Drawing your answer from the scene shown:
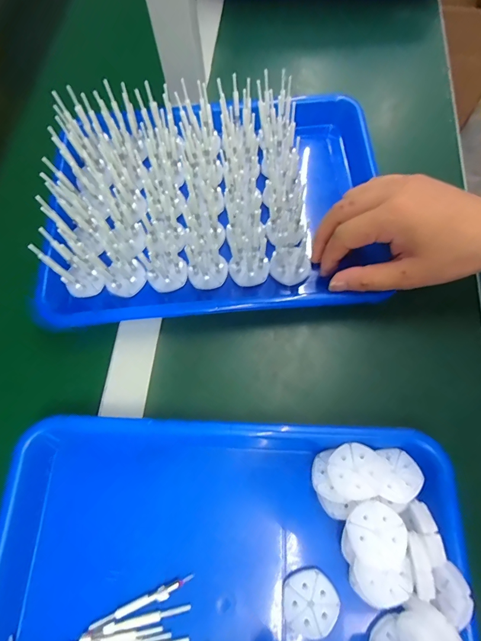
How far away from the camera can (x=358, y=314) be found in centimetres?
34.0

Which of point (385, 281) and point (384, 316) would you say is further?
point (384, 316)

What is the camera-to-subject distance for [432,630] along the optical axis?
219 mm

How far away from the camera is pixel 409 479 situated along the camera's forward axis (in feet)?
0.838

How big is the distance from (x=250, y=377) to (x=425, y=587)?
0.629 ft

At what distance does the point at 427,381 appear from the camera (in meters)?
0.310

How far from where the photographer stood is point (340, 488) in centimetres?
25.3

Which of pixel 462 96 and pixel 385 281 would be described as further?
pixel 462 96

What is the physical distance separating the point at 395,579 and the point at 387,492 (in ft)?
0.173

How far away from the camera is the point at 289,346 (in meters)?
0.339

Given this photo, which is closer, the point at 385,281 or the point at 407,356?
the point at 385,281

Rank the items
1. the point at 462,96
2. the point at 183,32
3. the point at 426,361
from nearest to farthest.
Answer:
the point at 426,361 → the point at 183,32 → the point at 462,96

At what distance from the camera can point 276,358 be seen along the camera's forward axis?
33.8cm

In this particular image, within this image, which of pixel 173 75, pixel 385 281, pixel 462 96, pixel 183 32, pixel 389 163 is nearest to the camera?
pixel 385 281

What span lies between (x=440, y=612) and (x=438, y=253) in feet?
0.787

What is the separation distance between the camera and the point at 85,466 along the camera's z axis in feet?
0.928

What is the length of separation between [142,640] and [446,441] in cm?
27.2

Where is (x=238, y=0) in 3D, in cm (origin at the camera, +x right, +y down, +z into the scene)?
(-0.3, -45.0, 49.9)

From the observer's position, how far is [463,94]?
1002 mm

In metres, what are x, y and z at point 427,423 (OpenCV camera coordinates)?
(0.158, 0.087, 0.299)

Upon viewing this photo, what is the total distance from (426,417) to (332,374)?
0.276 feet

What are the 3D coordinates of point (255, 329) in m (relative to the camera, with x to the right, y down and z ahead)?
(0.014, 0.009, 0.341)

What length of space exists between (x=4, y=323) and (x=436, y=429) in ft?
2.208
